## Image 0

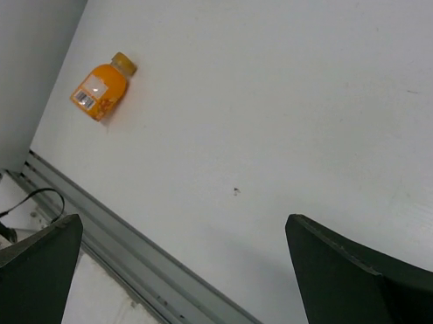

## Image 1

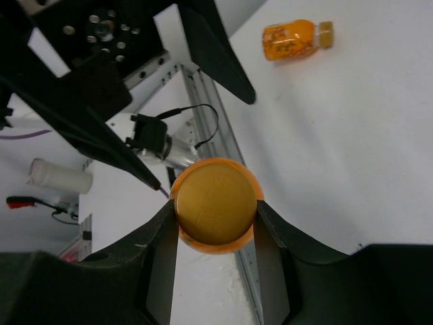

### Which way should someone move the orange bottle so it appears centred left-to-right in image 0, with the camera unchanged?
right

